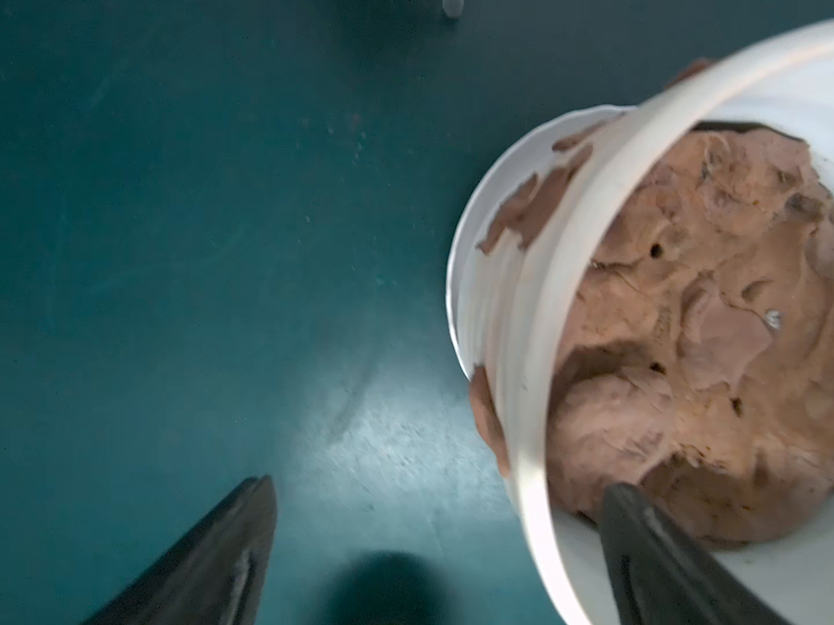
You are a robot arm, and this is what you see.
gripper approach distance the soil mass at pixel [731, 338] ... 7 centimetres.
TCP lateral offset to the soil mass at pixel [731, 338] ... Right by 12 centimetres.
